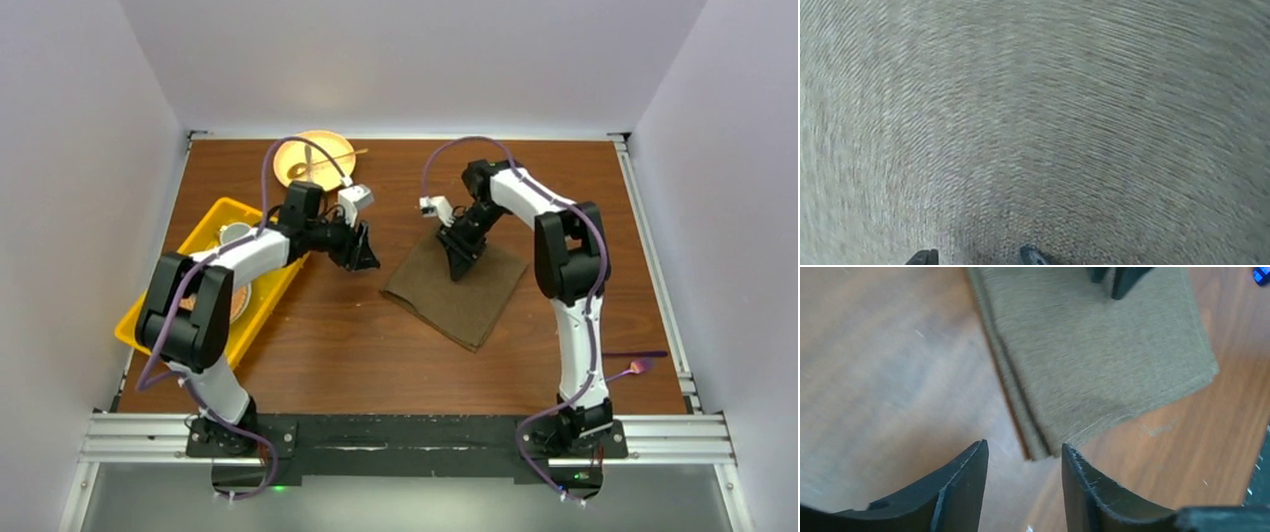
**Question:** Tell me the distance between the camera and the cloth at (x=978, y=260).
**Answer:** 16.3 centimeters

